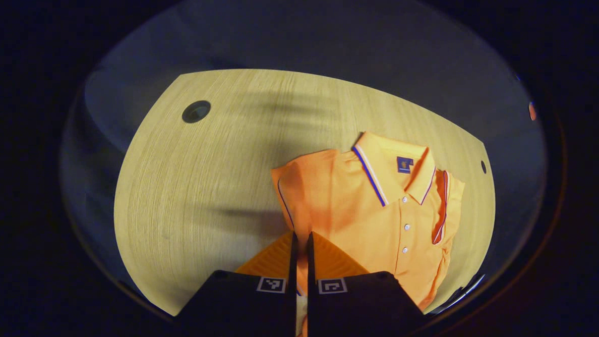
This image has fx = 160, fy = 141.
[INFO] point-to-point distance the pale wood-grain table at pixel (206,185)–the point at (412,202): 30 centimeters
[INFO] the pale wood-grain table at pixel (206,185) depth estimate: 19 centimeters
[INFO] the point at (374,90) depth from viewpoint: 29 centimeters
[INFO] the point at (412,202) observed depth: 20 centimeters
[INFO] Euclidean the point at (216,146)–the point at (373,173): 23 centimeters
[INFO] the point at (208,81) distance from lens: 25 centimeters
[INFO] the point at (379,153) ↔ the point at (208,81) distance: 36 centimeters
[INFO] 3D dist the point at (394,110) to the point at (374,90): 7 centimeters
